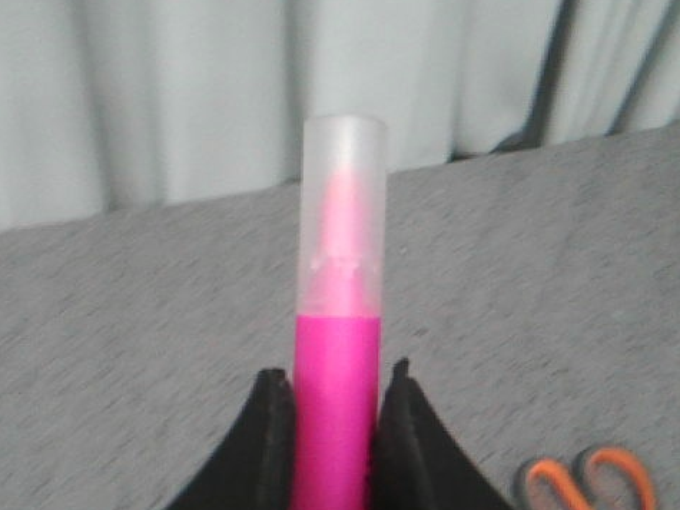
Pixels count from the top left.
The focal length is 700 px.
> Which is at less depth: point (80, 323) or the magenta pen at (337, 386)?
The magenta pen at (337, 386).
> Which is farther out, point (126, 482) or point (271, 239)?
Point (271, 239).
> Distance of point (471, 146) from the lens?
Approx. 64.5 cm.
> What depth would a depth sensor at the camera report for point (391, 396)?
Approx. 10.5 cm.
